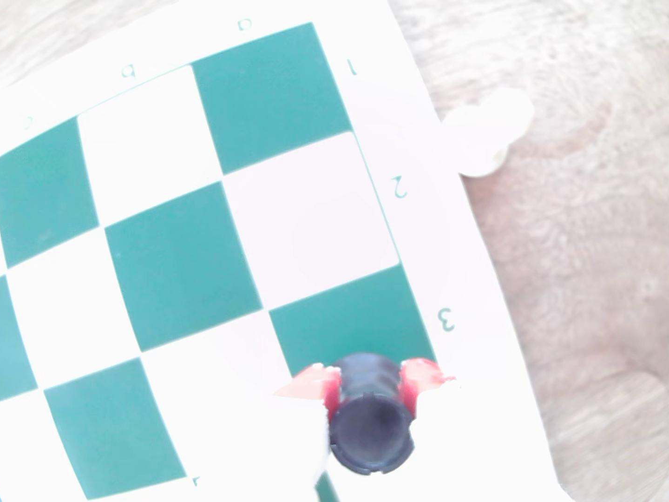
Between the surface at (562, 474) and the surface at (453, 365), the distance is 0.050 m.
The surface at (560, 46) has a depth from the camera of 0.156 m.
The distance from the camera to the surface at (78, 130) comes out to 0.153 m.
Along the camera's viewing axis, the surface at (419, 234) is 0.150 m out.
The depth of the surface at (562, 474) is 0.146 m.
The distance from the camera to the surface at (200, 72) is 0.154 m.
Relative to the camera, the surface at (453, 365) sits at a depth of 0.148 m.
